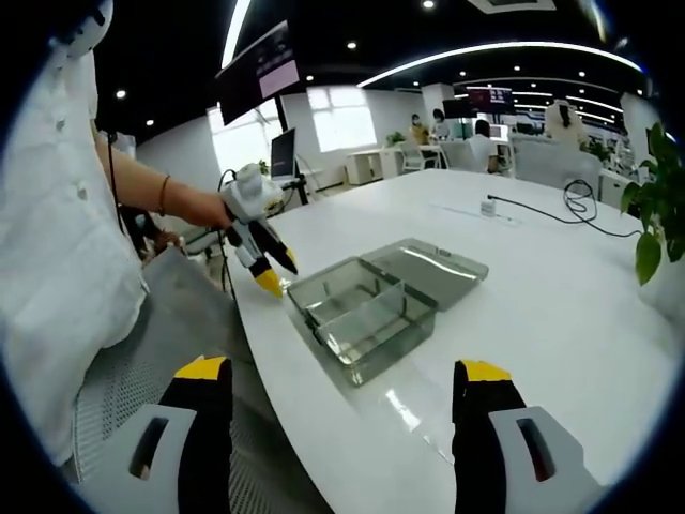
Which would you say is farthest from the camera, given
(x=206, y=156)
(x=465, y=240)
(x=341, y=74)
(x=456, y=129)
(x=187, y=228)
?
(x=341, y=74)

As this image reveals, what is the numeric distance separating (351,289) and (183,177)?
5.200 m

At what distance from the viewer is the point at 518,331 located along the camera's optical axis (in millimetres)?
200

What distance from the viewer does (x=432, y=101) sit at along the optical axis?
4389mm

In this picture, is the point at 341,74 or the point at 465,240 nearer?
the point at 465,240

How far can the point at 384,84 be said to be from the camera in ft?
15.281

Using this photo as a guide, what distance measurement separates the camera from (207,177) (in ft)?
13.108

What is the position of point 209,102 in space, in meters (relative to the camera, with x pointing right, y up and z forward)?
(-2.966, 3.521, 3.411)

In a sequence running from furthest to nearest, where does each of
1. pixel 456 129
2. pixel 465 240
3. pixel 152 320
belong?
pixel 456 129 → pixel 465 240 → pixel 152 320

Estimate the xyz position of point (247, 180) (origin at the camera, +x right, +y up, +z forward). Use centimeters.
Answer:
(-13.3, 11.2, 28.0)

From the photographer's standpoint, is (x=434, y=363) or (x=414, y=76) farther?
(x=414, y=76)

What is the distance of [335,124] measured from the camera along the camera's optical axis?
4.787 meters

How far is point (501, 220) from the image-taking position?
0.458 meters

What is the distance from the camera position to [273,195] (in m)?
0.316

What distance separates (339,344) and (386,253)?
17.7 cm

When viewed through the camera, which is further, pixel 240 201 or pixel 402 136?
pixel 402 136

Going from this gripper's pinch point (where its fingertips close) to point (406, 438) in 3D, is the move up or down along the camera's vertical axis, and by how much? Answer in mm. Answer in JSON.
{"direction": "down", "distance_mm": 88}

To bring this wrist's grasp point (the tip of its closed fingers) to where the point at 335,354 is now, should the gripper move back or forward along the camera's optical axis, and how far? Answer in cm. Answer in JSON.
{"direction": "forward", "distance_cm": 6.9}

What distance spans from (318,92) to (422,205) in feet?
17.863

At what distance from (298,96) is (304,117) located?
57.3cm

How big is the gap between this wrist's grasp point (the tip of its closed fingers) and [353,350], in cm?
12.6

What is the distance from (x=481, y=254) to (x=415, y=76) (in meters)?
6.128

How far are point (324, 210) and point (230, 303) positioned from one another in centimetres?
51.8

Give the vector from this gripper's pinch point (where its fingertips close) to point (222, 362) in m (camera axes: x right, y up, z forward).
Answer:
(-0.087, -0.007, 0.002)

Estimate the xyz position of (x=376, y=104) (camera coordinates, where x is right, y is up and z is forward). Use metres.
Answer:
(0.875, 4.203, 4.961)

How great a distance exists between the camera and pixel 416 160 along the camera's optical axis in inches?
131.78

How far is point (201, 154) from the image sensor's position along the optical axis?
3.795 meters
